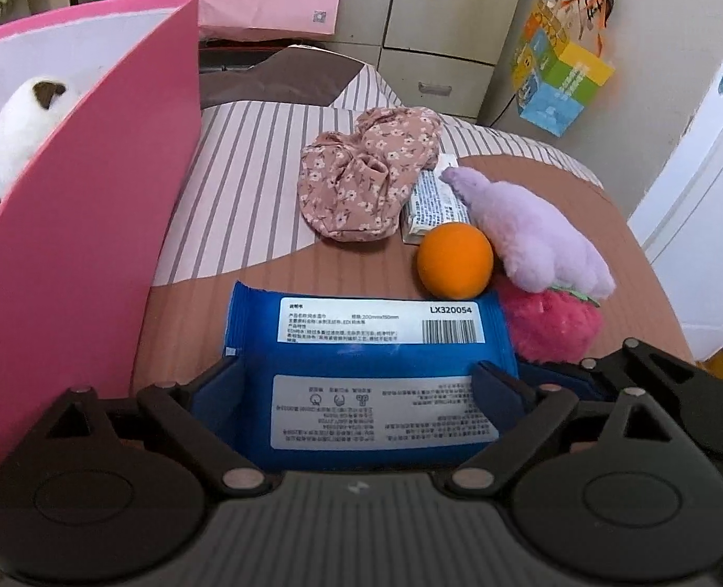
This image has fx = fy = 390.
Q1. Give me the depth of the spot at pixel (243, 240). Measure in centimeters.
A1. Roughly 20.6 cm.

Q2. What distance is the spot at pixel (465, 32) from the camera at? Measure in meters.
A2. About 0.845 m.

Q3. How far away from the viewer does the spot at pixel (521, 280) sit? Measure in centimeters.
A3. Looks like 16.3 cm.

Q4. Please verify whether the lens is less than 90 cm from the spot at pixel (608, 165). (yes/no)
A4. yes

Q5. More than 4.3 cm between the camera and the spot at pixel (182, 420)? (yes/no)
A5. yes

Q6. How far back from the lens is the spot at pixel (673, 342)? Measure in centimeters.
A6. About 22.8 cm from the camera.

